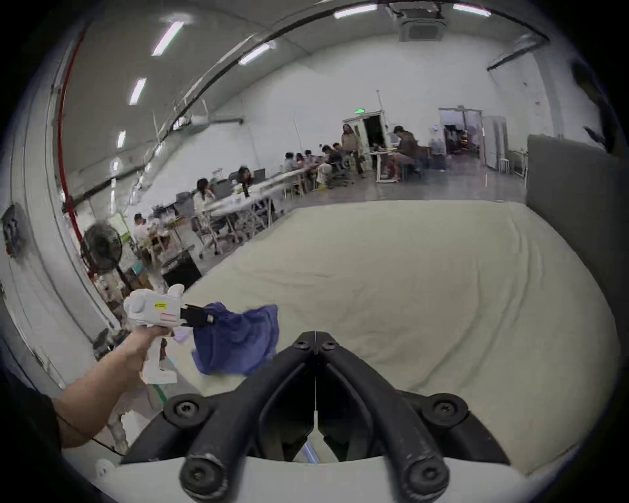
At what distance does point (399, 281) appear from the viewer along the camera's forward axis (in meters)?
0.53

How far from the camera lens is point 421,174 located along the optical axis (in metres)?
3.88

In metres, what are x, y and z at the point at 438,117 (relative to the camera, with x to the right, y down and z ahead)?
(4.035, -4.403, 4.132)

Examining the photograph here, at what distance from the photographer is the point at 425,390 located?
0.25 m

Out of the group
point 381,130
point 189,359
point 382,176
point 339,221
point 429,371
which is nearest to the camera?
point 429,371

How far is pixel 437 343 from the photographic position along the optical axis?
324mm

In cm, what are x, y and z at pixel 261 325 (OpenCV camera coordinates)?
(-15.9, 22.0, 51.5)

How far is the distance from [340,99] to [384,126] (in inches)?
73.28

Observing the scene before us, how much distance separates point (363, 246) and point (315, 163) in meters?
4.57

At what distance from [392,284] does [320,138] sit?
7.38 m

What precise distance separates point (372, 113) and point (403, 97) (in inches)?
50.12

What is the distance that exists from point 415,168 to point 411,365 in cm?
474.9

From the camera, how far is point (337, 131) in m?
5.97

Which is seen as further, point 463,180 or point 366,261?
point 463,180

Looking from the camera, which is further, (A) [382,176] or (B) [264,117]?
(B) [264,117]

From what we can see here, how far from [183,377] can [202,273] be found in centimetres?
221.4

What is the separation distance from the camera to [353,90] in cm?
480.1

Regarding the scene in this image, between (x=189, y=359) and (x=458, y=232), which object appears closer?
(x=189, y=359)

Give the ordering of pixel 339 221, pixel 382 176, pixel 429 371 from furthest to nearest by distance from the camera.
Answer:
1. pixel 382 176
2. pixel 339 221
3. pixel 429 371

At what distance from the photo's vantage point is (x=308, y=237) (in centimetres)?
100.2

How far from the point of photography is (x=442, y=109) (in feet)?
13.29

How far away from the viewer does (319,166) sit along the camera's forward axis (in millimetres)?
4381

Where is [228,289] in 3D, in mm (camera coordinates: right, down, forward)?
(-376, 167, 749)
